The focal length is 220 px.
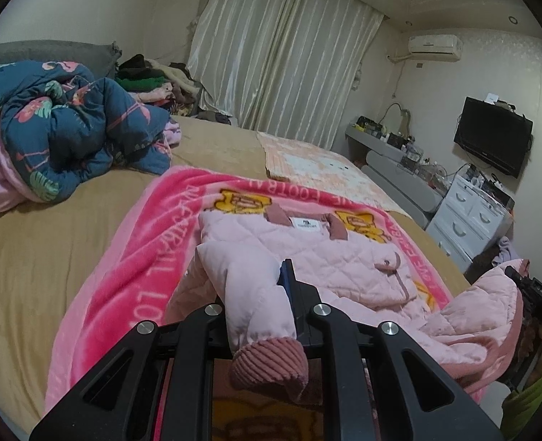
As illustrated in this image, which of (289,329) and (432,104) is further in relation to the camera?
(432,104)

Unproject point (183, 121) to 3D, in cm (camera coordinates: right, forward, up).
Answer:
(-62.9, 139.7, 70.5)

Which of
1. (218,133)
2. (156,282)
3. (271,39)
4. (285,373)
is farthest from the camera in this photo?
(271,39)

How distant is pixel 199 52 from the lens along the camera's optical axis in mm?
1979

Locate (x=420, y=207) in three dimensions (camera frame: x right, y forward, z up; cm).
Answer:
(126.0, 156.9, 9.9)

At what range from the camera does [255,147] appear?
1.266 metres

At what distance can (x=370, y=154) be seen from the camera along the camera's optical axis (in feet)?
7.589

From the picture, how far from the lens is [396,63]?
2.239 metres

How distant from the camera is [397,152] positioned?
2099mm

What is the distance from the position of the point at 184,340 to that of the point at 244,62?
2.851 meters

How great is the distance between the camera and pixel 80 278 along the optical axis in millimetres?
286

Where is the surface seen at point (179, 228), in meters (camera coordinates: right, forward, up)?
(-0.205, 0.471, -0.018)

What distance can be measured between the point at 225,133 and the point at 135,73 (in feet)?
3.749

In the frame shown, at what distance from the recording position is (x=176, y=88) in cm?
173.2

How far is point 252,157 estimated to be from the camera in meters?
1.076

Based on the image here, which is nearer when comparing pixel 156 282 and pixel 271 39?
pixel 156 282

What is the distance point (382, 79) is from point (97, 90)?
10.914 feet

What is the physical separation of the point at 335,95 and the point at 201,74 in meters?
1.724

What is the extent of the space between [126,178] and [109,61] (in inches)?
61.77

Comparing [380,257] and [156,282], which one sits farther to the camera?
[380,257]

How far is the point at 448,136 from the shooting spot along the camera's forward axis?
1.588 m

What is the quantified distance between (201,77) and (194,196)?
235.1 centimetres

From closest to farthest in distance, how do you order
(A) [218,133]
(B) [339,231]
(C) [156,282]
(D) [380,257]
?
(C) [156,282] → (D) [380,257] → (B) [339,231] → (A) [218,133]
